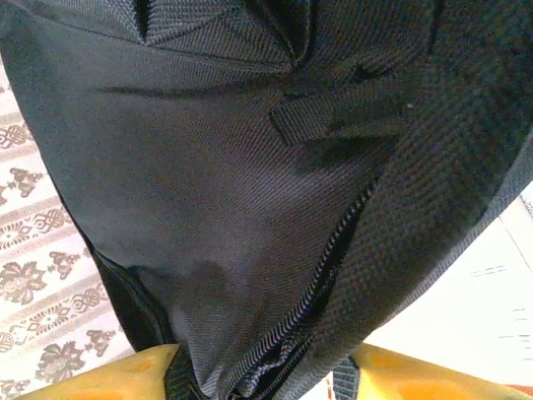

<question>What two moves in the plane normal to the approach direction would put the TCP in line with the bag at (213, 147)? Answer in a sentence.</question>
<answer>Move 0.6 inches left and 1.3 inches up to align with the bag at (213, 147).</answer>
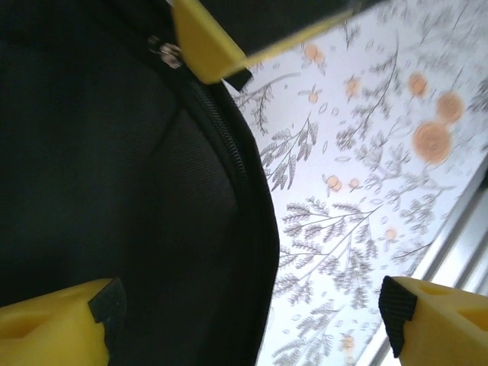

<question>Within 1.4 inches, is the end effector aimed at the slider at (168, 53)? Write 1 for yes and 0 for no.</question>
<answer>0</answer>
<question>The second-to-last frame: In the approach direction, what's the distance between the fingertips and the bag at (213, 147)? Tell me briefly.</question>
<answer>About 2.6 inches.</answer>
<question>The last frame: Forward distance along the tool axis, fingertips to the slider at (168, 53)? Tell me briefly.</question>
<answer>Looks like 3.3 inches.</answer>
